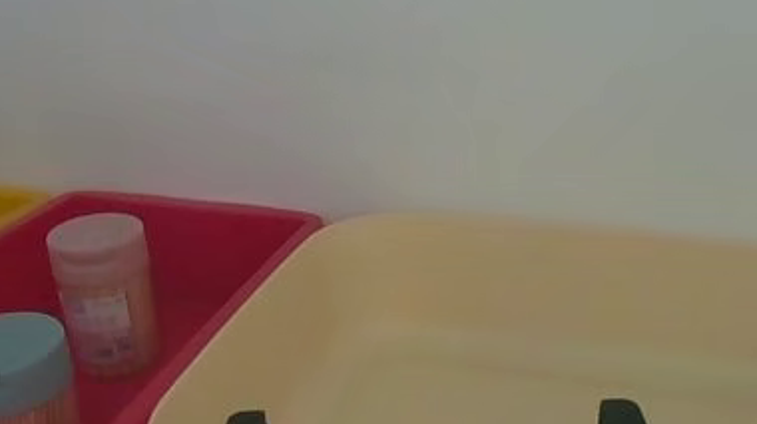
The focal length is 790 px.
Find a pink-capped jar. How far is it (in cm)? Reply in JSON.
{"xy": [100, 255], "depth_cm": 39.8}
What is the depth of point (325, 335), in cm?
44.1
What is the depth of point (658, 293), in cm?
42.9
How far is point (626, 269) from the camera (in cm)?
42.9
